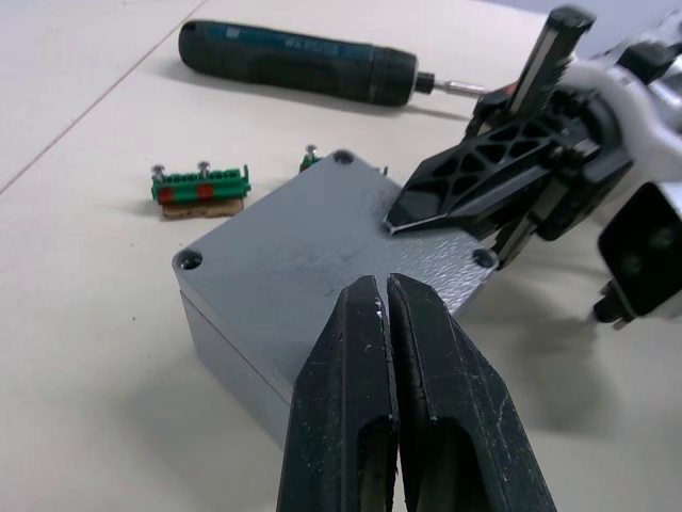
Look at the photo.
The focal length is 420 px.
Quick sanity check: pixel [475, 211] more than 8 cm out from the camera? Yes.
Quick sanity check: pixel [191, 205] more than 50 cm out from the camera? No.
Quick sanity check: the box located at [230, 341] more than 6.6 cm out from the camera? Yes.
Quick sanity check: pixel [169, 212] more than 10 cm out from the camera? Yes.
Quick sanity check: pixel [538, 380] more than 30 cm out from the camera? No.
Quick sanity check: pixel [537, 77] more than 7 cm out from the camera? Yes.
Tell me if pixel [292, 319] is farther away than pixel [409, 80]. No.
